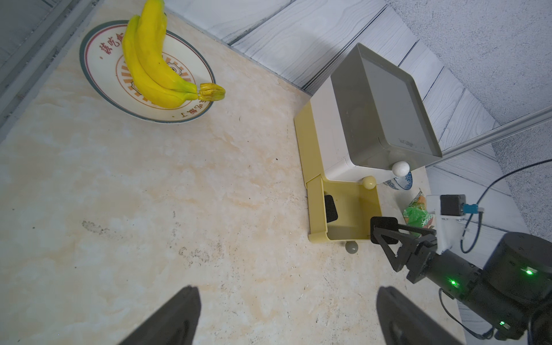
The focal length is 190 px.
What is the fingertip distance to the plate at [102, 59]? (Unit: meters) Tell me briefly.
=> The plate at [102, 59] is 0.437m away.
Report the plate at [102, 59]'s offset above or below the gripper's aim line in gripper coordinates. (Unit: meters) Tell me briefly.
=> It's 0.113m up in the gripper's frame.
